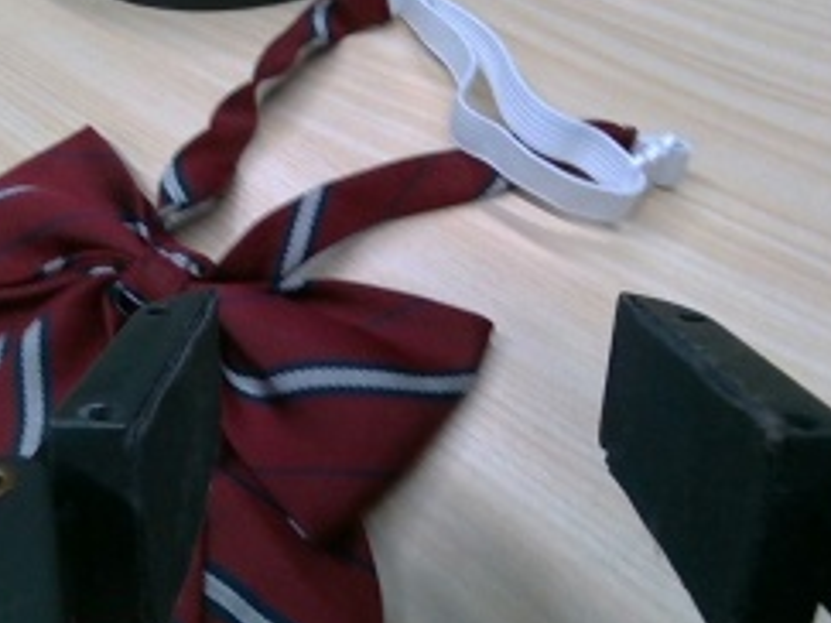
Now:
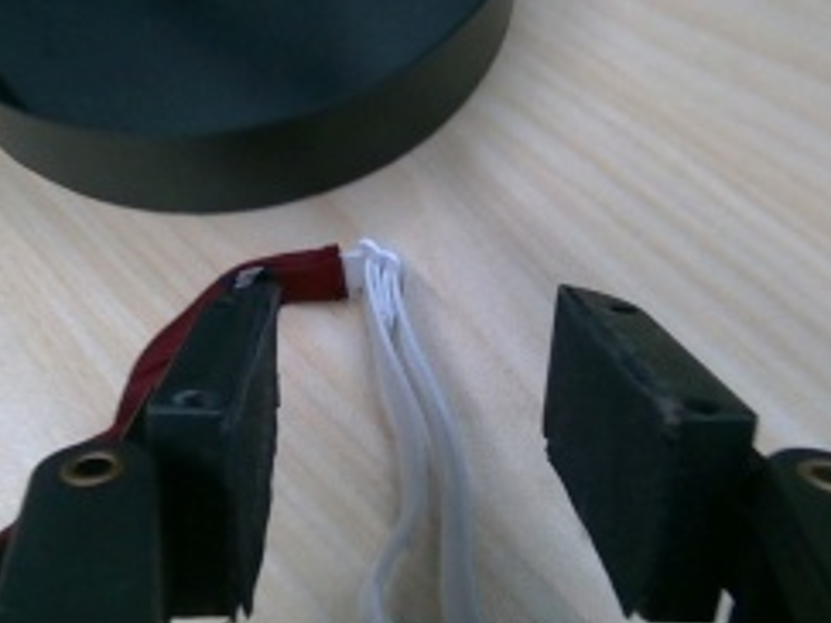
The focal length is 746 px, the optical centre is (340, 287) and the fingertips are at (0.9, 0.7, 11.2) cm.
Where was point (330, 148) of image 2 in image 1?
out of view
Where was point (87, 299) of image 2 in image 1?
[209, 59]
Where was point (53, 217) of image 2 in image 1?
[172, 26]
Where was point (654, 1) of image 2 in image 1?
out of view
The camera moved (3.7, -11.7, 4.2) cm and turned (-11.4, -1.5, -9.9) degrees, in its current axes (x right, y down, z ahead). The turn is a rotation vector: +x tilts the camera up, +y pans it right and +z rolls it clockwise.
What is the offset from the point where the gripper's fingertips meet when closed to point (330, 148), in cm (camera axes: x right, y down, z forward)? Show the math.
Match in image 1: out of view, so can't triangulate
Depth ≈ 15.4 cm
Right of the camera = (x − centre x) × depth / focal length = (330 − 340) × 15.4 / 746 = -0.2 cm
Down from the camera = (y − centre y) × depth / focal length = (148 − 287) × 15.4 / 746 = -2.9 cm
Offset = (right, down, depth) − fingertips = (-0.2, -2.9, 15.4) − (0.9, 0.7, 11.2) = (-1.1, -3.6, 4.2) cm
Is that point where the fingertips would close? no
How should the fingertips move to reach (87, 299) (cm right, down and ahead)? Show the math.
Match in image 1: (209, 59)
Lens distortion: small
Without the rotation = (209, 59) rotated by (11.4, 1.5, 9.9) degrees = (276, -134)
Parallax in y = -134 − 299 = -433 px
Pixels from centre = -134 − 287 = -421 px
Depth = (focal length × move down − pixels from centre × move ahead) / parallax = (746 × (-11.7) − (-421) × 4.2) / (-433) = (-8728.2 − (-1768.2)) / (-433) = -6960 / (-433) = 16.1 cm
Right of the camera = (x − centre x) × depth / focal length = (87 − 340) × 16.1 / 746 = -5.5 cm
Down from the camera = (y − centre y) × depth / focal length = (299 − 287) × 16.1 / 746 = 0.3 cm
Offset = (right, down, depth) − fingertips = (-5.5, 0.3, 16.1) − (0.9, 0.7, 11.2) = (-6.4, -0.4, 4.9) cm
Is that point where the fingertips would close? no
